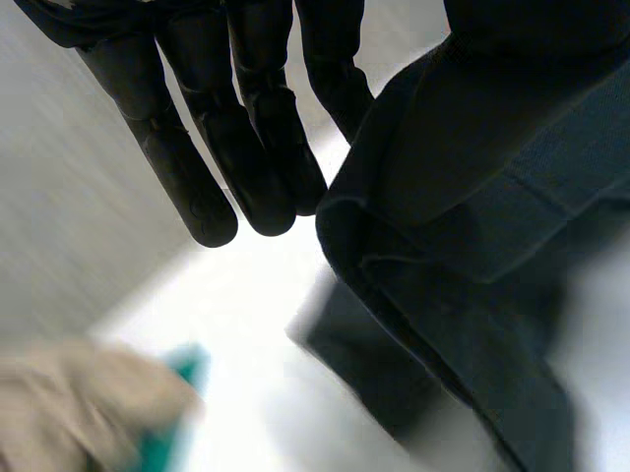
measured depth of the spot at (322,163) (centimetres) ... 68
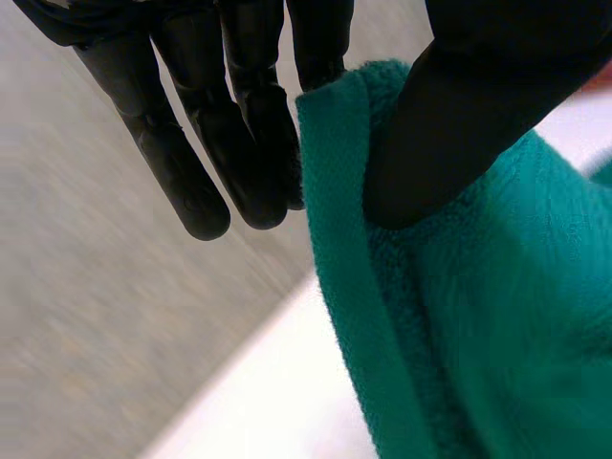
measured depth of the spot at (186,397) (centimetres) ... 59
